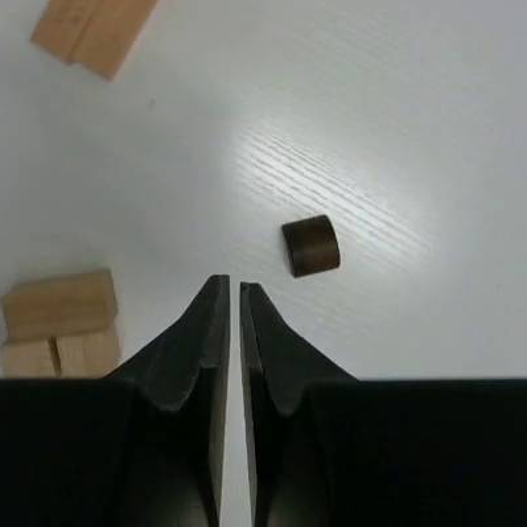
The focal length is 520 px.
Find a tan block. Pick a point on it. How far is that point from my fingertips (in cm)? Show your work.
Where the fingertips would meet: at (229, 292), depth ≈ 14.9 cm
Tan block: at (90, 354), depth ≈ 30.4 cm
Forward = object depth − fingertip depth = 30.4 − 14.9 = 15.5 cm
Right of the fingertips ≈ -8.5 cm
Down from the fingertips ≈ 6.0 cm
Straight-line distance = √(forward² + right² + down²) = √(15.5² + (-8.5)² + 6.0²) = 18.7 cm
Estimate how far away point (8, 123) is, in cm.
31.1
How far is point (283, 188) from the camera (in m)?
0.33
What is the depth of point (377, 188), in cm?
32.9
